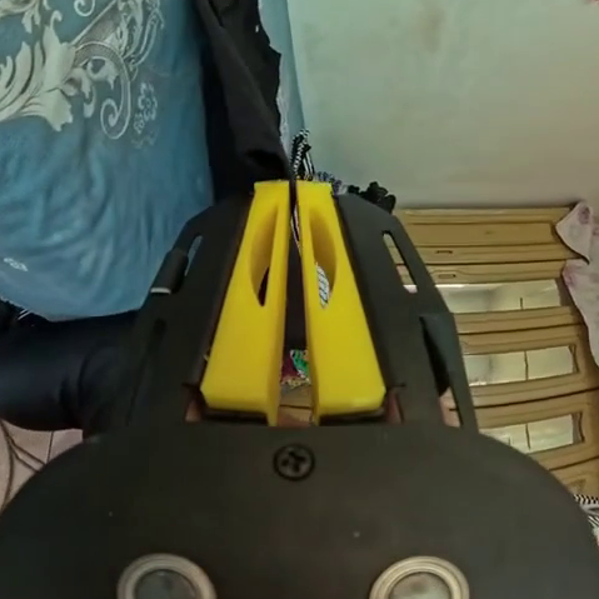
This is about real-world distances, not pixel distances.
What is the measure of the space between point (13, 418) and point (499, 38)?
59.68 inches

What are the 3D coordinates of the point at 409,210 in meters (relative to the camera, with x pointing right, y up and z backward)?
(0.630, 0.480, -1.891)

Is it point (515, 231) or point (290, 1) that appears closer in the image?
point (290, 1)

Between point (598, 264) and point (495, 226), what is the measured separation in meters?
0.697

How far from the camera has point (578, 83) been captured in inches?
37.30

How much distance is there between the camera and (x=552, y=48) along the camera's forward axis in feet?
2.725

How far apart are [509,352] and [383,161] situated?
3.798ft

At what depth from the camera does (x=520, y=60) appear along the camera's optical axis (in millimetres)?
910

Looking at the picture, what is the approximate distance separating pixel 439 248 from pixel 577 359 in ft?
3.256

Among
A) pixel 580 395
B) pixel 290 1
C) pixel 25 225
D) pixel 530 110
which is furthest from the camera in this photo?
pixel 580 395

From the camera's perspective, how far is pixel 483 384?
63.42 inches

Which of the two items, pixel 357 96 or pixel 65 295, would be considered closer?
pixel 65 295

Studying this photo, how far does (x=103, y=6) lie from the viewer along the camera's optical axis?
0.595ft

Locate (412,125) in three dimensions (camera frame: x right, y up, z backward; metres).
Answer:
(0.486, 0.705, -1.300)

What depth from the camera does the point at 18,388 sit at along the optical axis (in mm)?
310

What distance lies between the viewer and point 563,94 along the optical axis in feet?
3.338

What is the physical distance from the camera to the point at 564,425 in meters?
1.482

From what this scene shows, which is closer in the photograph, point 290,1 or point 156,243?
point 156,243

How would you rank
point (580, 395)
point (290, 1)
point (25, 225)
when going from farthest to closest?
point (580, 395) > point (290, 1) > point (25, 225)

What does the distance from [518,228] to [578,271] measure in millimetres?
441

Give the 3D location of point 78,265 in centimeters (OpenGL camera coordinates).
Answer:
(-17.4, 1.7, -24.6)

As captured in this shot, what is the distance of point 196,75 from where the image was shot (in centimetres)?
36.0

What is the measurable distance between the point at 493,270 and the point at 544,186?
1.880 feet
